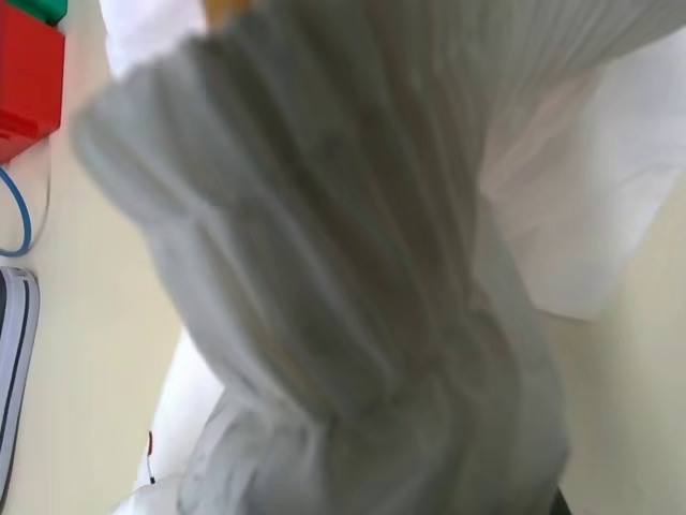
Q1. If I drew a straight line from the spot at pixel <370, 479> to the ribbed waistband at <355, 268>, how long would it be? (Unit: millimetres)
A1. 40

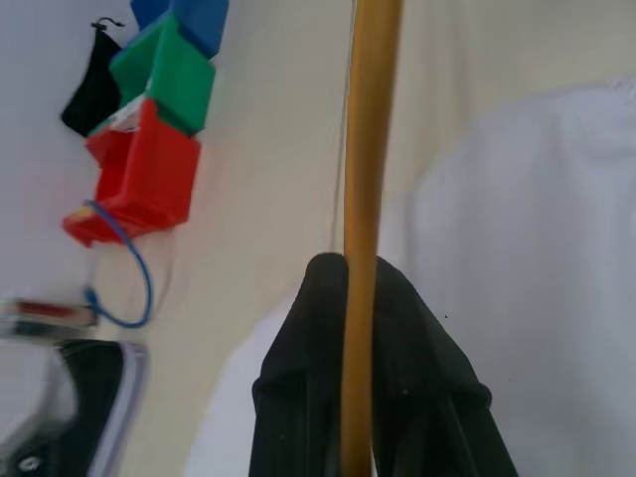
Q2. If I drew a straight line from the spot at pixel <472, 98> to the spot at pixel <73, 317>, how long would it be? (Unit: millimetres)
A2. 503

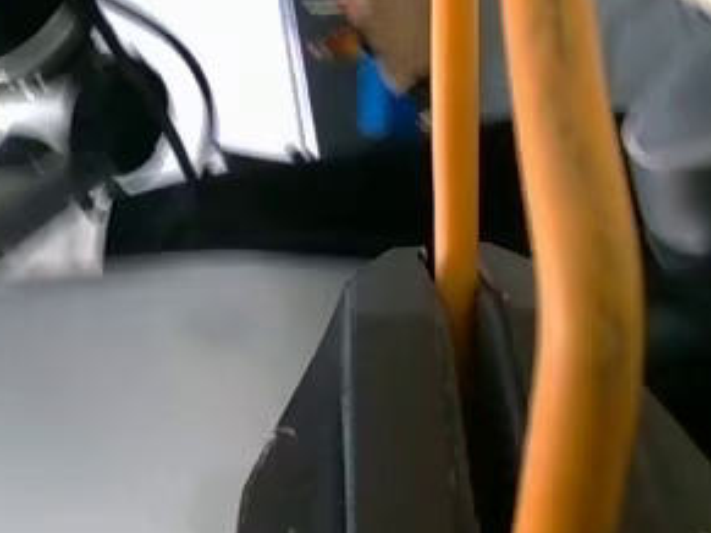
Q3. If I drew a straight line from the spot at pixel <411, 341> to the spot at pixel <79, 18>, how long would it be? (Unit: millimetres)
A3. 367

